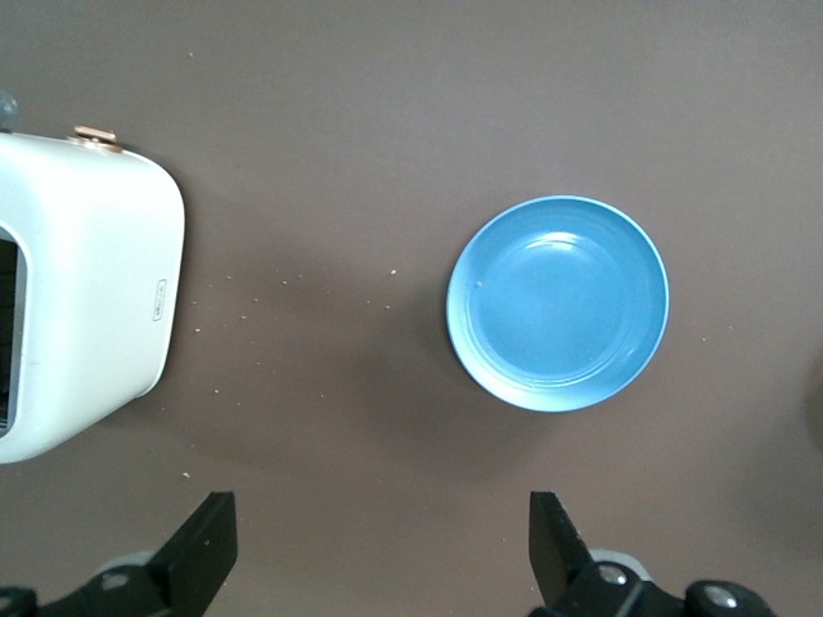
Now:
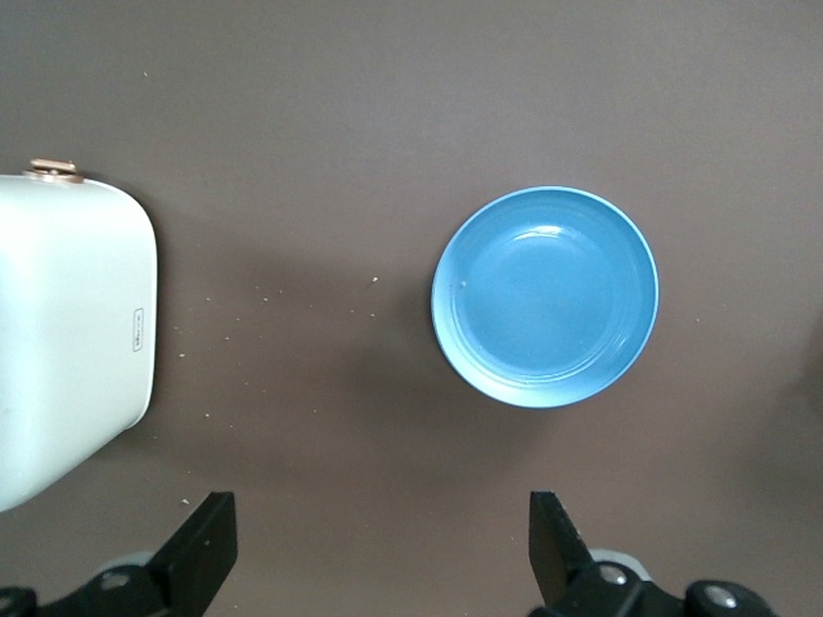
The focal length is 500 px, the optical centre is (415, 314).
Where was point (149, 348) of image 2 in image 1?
[168, 320]
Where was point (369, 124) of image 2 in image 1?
[402, 120]
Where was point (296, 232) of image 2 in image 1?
[321, 219]
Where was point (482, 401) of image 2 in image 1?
[488, 401]
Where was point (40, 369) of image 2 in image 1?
[68, 326]
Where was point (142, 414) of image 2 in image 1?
[153, 384]
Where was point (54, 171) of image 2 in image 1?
[95, 139]
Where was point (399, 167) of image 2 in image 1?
[426, 165]
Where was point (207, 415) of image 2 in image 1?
[216, 392]
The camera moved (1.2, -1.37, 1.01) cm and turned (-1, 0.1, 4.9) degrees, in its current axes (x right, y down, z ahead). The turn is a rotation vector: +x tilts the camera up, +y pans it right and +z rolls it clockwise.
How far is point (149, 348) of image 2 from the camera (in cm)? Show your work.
Same point in image 1: (168, 320)
Lens distortion: small
With the camera's turn undone = (168, 320) rotated by (1, -0.1, -4.9) degrees = (168, 332)
Shift in x = 168 - 149 = 19 px
Pixels from centre = 168 - 415 = -247 px
Depth = (focal length * move right - pixels from centre * move ahead) / shift = (500 * 1.2 - (-247) * 1.01) / 19 = (600 - (-249.47)) / 19 = 849.47 / 19 = 44.7 cm
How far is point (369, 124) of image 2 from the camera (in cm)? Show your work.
Same point in image 1: (402, 120)
Lens distortion: small
With the camera's turn undone = (402, 120) rotated by (1, -0.1, -4.9) degrees = (384, 112)
Shift in x = 384 - 369 = 15 px
Pixels from centre = 384 - 415 = -31 px
Depth = (focal length * move right - pixels from centre * move ahead) / shift = (500 * 1.2 - (-31) * 1.01) / 15 = (600 - (-31.31)) / 15 = 631.31 / 15 = 42.1 cm
